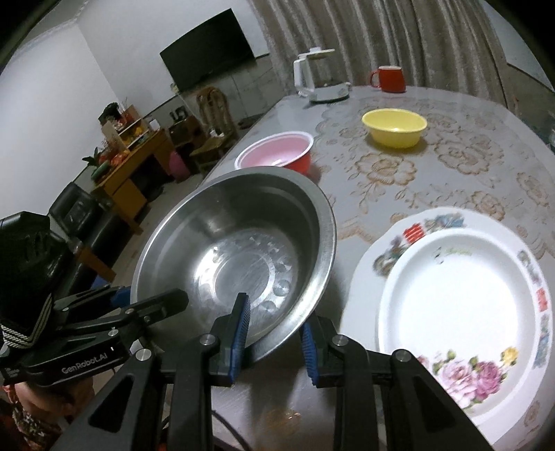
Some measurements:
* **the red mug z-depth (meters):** 0.440
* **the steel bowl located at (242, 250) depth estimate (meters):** 0.190
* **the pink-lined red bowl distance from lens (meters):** 0.327
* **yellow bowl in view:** True
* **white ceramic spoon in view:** False
